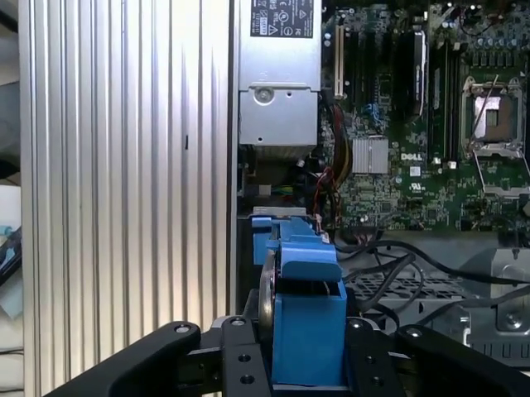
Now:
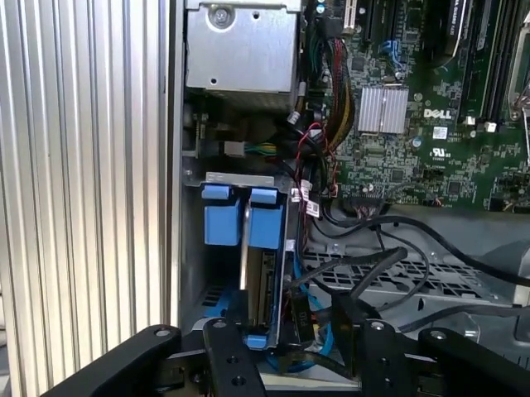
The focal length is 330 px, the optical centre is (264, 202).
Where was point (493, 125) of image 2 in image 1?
[454, 163]
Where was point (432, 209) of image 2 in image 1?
[416, 233]
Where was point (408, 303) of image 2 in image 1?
[411, 306]
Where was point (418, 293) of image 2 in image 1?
[417, 298]
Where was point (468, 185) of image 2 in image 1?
[442, 211]
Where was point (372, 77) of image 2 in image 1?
[358, 131]
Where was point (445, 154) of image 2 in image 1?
[421, 187]
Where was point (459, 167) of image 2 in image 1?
[433, 197]
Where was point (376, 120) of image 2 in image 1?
[365, 163]
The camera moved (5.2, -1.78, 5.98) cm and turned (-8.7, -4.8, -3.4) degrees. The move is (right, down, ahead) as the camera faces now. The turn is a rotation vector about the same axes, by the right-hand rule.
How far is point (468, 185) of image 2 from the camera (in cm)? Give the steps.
In image 1: (442, 211)
Lens distortion: small
Corrected for the turn = (442, 211) rotated by (8.7, 4.8, 3.4) degrees = (481, 172)
Shift in x = 481 - 468 = 13 px
Pixels from centre = 481 - 264 = 217 px
Depth = (focal length * move right - pixels from centre * move ahead) / shift = (330 * 5.2 - 217 * 5.98) / 13 = (1716 - 1297.66) / 13 = 418.34 / 13 = 32.2 cm
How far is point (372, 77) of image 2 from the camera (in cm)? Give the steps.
In image 1: (358, 131)
Lens distortion: small
Corrected for the turn = (358, 131) rotated by (8.7, 4.8, 3.4) degrees = (400, 81)
Shift in x = 400 - 372 = 28 px
Pixels from centre = 400 - 264 = 136 px
Depth = (focal length * move right - pixels from centre * move ahead) / shift = (330 * 5.2 - 136 * 5.98) / 28 = (1716 - 813.28) / 28 = 902.72 / 28 = 32.2 cm
